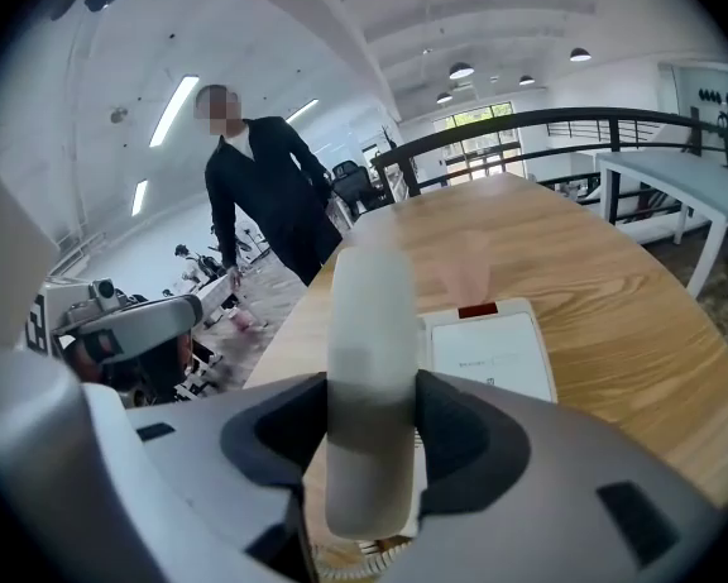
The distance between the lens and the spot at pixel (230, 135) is 579 millimeters.
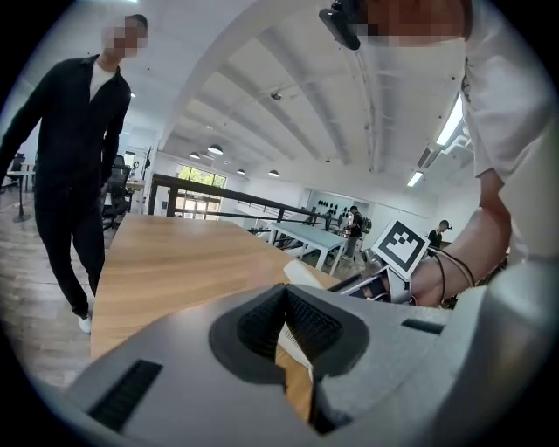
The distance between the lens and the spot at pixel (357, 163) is 5018 millimeters.
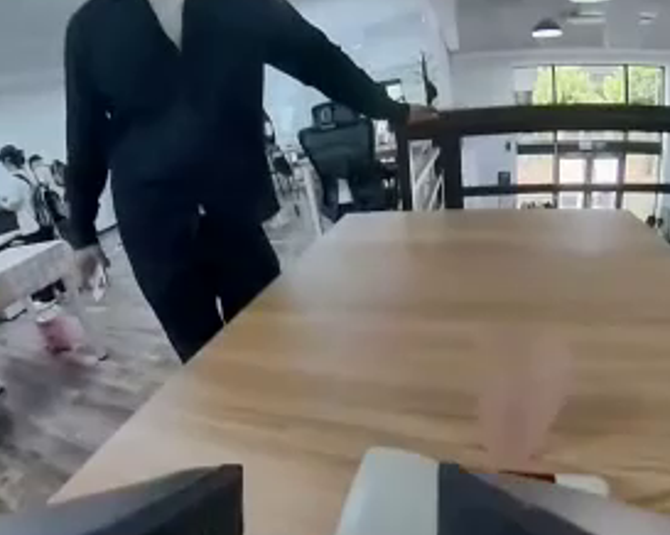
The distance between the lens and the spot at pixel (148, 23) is 668 millimeters.
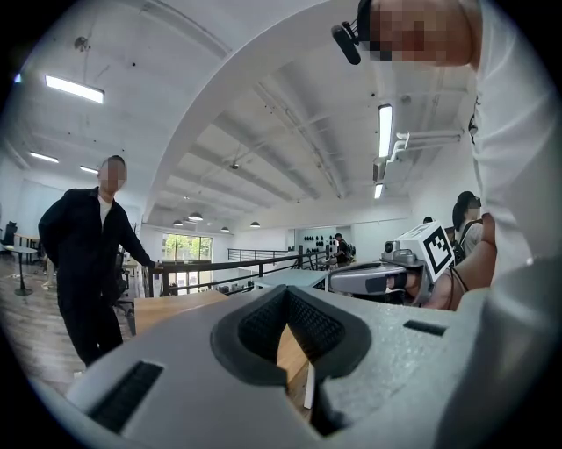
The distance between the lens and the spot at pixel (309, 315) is 74 millimeters.
